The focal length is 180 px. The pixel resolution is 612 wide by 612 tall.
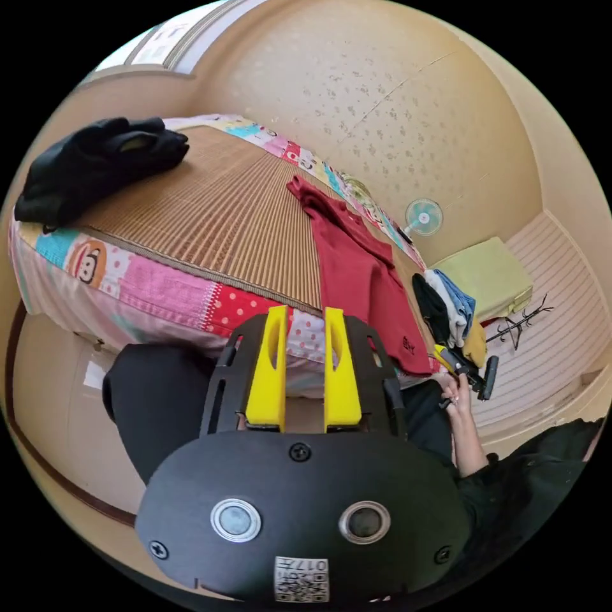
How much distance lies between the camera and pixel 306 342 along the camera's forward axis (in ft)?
0.86

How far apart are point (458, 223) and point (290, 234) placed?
2333mm

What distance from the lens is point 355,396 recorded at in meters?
0.07

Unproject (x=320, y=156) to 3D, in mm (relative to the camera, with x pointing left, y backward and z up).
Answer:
(-110, -1177, 1306)

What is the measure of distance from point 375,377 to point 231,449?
0.07 meters

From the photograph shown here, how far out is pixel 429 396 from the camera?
46.6 centimetres

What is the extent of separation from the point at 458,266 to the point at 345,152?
194.9 centimetres

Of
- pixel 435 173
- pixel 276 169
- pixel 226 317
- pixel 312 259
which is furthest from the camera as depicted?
pixel 435 173

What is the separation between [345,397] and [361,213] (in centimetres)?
113.8

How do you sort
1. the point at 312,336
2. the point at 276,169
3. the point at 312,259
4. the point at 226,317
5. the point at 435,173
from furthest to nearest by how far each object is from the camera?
the point at 435,173
the point at 276,169
the point at 312,259
the point at 312,336
the point at 226,317

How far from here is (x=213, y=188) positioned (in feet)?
0.96

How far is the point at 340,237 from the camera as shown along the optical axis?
471mm

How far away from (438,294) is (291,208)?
27.57 inches

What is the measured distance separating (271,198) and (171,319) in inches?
14.83

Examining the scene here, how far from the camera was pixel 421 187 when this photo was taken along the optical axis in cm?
129.9

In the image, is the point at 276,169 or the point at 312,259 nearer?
the point at 312,259

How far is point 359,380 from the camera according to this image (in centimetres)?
7.5

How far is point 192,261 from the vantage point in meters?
0.20

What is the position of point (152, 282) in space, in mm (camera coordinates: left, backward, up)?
(180, -161, 35)

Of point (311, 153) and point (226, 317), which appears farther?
point (311, 153)

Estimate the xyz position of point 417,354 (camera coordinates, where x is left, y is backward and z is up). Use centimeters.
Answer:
(-30.5, -43.8, -11.6)

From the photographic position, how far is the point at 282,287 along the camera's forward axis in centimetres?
26.0

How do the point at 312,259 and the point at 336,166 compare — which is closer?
the point at 312,259
